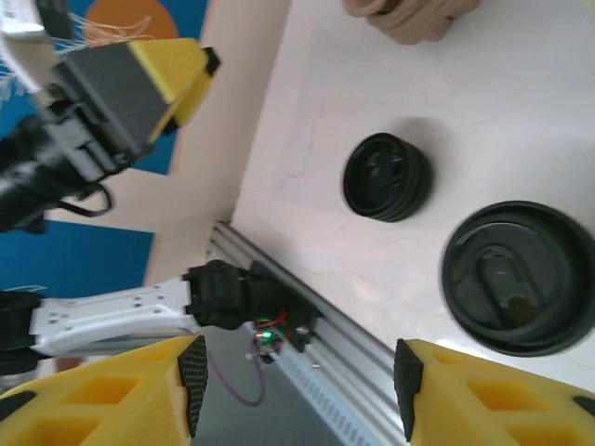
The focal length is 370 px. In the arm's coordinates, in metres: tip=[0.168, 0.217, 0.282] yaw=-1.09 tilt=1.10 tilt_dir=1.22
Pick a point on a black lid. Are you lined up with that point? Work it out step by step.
Black lid: at (519, 264)
Where the gripper would land if it went straight down: (544, 336)
Gap right in the image ≈ -0.007 m
Gap up in the image ≈ 0.037 m
Image right, in the arm's axes = (cos(yaw), sin(yaw)) = (cos(-1.09), sin(-1.09)) = (0.462, -0.887)
Image up, in the arm's axes = (-sin(yaw), cos(yaw)) = (0.887, 0.462)
Move = gap right · image right + gap up · image up = -0.007 · (0.462, -0.887) + 0.037 · (0.887, 0.462) = (0.030, 0.023) m
Goal = tip + move = (0.168, 0.217) + (0.030, 0.023) = (0.198, 0.240) m
Distance to move = √(0.030² + 0.023²) = 0.038 m
Lined up (within 0.02 m)? 0.038 ≥ 0.02, so no
